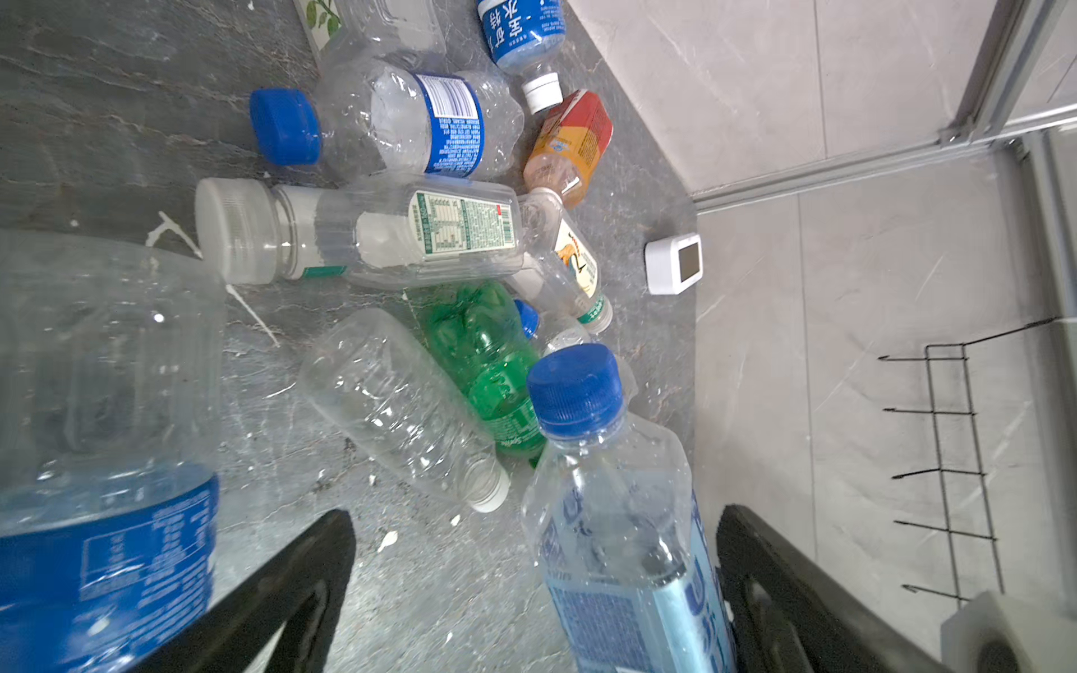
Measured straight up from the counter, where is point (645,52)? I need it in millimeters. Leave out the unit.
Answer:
34
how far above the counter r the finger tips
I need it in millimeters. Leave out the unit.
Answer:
161
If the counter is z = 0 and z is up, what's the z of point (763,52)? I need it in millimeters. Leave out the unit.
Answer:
163
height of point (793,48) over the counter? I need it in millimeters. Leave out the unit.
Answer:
196
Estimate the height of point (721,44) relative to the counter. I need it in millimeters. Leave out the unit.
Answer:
121
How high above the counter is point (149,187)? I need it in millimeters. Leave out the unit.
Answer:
0
